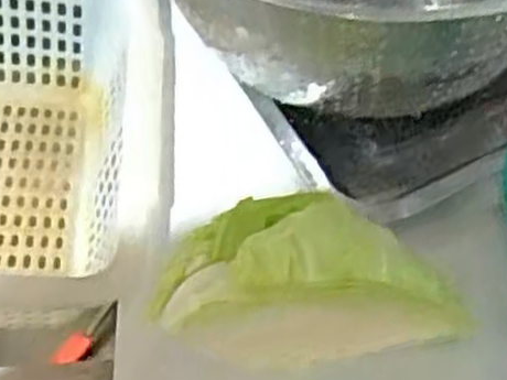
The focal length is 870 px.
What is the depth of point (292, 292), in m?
0.357
